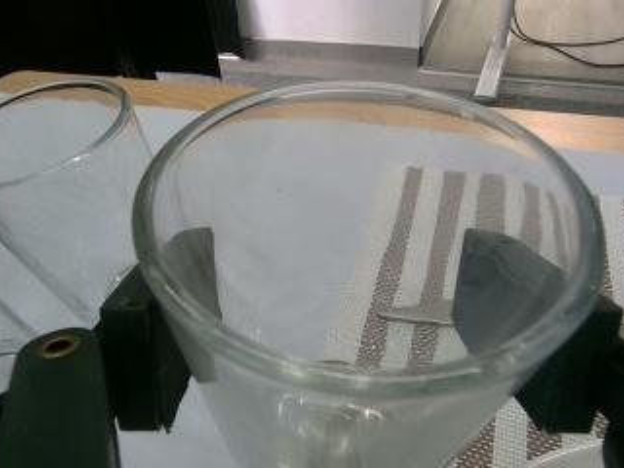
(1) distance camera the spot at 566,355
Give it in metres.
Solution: 0.07 meters.
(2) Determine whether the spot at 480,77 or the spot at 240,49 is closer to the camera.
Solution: The spot at 480,77.
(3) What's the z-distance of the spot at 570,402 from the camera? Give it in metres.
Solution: 0.07 meters.
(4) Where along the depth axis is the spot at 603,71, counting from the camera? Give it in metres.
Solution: 1.46 meters.
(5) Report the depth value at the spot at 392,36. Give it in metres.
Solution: 1.57 meters.
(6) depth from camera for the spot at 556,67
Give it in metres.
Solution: 1.50 meters.
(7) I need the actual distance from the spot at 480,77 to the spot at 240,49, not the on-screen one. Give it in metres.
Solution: 0.98 meters.
